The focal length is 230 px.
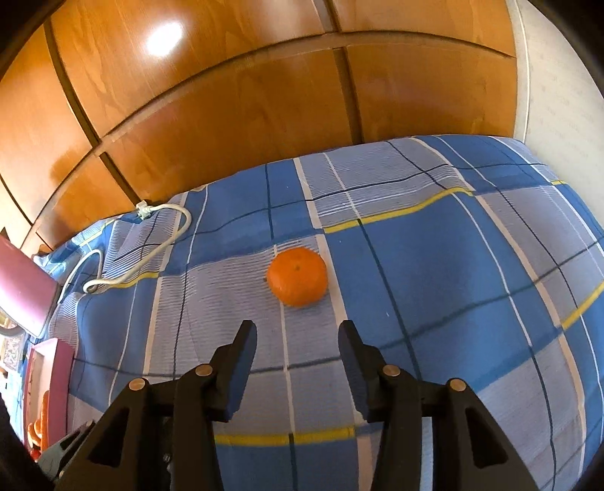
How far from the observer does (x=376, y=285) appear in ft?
0.508

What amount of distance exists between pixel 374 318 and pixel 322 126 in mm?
274

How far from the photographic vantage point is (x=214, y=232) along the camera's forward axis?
0.237 metres

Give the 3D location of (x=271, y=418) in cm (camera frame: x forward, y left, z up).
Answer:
(11.8, 1.5, -9.4)

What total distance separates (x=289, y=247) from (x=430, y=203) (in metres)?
0.135

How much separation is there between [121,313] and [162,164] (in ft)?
0.759

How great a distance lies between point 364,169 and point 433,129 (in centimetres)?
19.1

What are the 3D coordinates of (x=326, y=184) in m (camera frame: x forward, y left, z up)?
(0.239, -0.032, 0.085)

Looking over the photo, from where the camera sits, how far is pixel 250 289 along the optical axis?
182 millimetres

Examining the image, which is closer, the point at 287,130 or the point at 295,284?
the point at 295,284

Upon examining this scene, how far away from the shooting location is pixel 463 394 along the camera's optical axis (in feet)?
0.181

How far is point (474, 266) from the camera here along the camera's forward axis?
13.2cm

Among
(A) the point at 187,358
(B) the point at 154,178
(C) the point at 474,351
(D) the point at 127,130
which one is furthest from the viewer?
(B) the point at 154,178

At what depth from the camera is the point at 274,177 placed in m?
0.268

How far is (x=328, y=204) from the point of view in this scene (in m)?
0.219

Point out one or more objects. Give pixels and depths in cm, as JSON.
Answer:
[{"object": "round orange mandarin", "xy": [297, 277], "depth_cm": 14.5}]

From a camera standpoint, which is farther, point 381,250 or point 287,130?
point 287,130

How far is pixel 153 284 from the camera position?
8.49 inches
